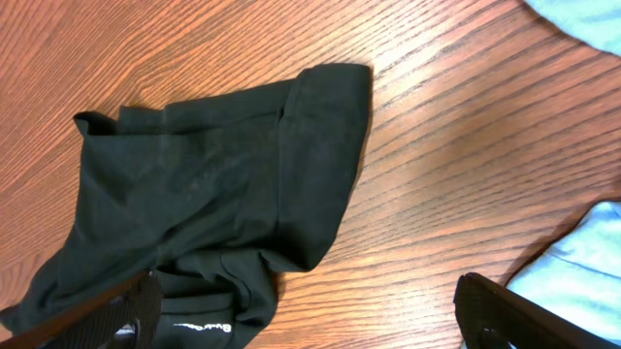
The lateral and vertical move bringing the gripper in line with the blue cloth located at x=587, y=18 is 5.5 inches to the right and 3.0 inches up.
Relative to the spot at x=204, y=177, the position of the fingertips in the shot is lower.
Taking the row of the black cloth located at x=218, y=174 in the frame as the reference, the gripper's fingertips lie below it.
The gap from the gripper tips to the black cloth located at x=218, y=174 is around 7.5 inches.
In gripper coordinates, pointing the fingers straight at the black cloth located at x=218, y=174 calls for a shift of 3.0 inches to the left and 1.6 inches down.
